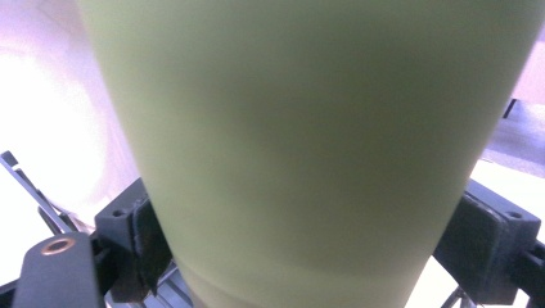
Prompt: From the camera, how far is point (498, 222)?
Options: 0.063 m | 0.039 m
Response: 0.063 m

Prompt: Camera-to-point (474, 218) range?
Options: 0.040 m | 0.068 m
Response: 0.068 m

Prompt: How far is point (525, 99) located from point (498, 222)?
Options: 1.565 m | 3.400 m | 7.385 m | 0.721 m
Response: 1.565 m

Prompt: If you measured straight from point (474, 218) to point (523, 196) with a ruler, what would you get?
Options: 0.165 m | 0.097 m | 0.282 m
Response: 0.282 m

Prompt: Let me check the distance from point (131, 231) to point (458, 253).
Options: 0.127 m | 0.084 m
Response: 0.084 m

Prompt: How far does point (131, 231) lie from the point of view of this shot?
Options: 0.405 m | 0.119 m | 0.220 m | 0.065 m
Response: 0.065 m

Prompt: Can you tell how far point (523, 196) is from the camera?
Options: 0.039 m | 0.074 m | 0.142 m | 0.270 m
Response: 0.270 m

Prompt: Seen from the camera, which is farther off, point (525, 99) or point (523, 117)?
Options: point (523, 117) | point (525, 99)
Response: point (523, 117)

